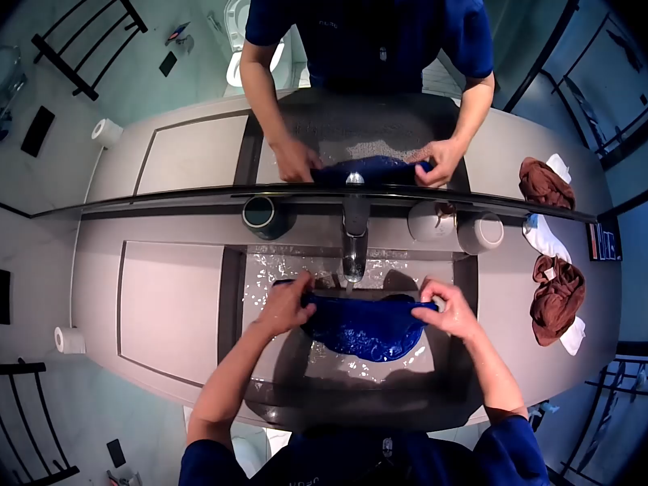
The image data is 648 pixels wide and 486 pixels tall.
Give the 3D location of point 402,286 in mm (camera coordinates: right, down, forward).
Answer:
(207, 115, 629)

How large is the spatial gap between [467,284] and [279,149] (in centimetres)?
52.8

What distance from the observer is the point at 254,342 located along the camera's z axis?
0.380 m

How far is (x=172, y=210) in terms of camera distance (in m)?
0.602

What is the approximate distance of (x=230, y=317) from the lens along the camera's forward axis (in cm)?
64.6

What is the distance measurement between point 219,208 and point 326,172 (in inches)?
11.96

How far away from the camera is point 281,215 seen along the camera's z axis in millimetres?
508

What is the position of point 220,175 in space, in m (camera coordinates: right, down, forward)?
(-0.277, -0.185, 0.614)

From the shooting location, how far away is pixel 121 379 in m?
0.422

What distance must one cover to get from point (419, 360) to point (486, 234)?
39.5 centimetres

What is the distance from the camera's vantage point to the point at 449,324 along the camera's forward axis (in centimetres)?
35.9

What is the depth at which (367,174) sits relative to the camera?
0.655m

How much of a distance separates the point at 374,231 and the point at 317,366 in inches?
14.92

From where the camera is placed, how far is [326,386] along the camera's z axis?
1.893 ft

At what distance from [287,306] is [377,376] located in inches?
14.84

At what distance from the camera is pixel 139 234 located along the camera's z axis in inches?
22.66

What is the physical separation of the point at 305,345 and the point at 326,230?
12.37 inches

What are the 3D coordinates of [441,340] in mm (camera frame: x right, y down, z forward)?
(332, 272, 607)
